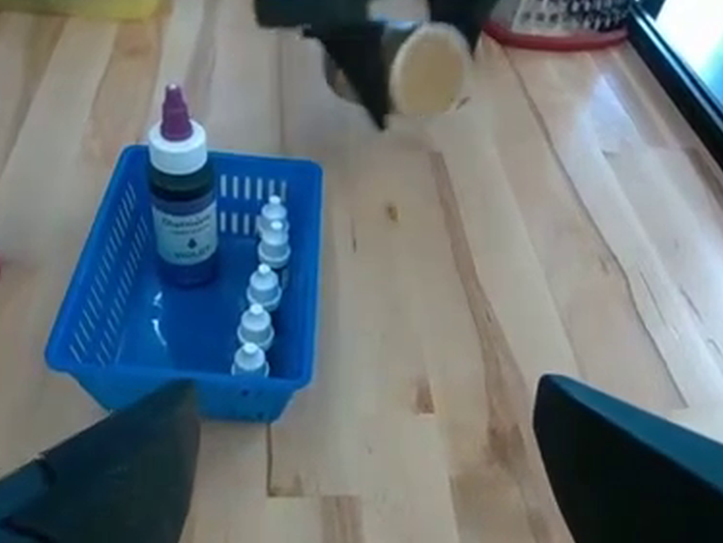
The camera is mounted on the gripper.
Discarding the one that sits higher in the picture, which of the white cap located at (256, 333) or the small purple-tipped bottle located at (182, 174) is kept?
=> the white cap
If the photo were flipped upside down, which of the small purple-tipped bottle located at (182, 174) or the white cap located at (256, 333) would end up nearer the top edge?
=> the white cap
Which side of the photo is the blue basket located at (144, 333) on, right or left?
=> left
